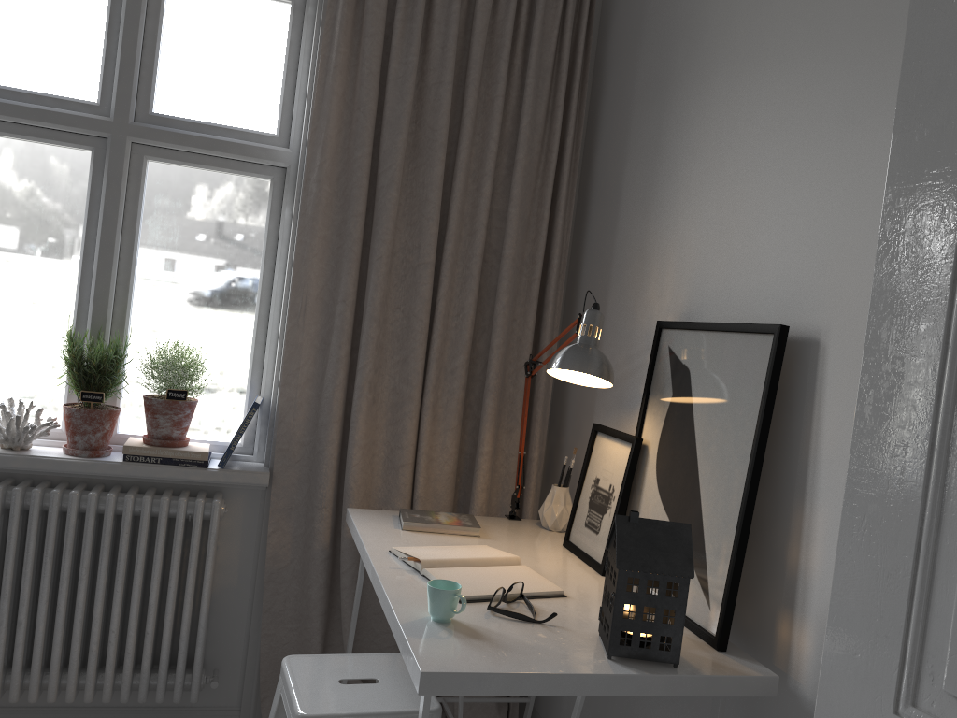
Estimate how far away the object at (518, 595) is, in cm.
160.5
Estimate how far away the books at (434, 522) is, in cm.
223.8
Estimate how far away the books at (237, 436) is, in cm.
251.7
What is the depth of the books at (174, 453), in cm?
246.4
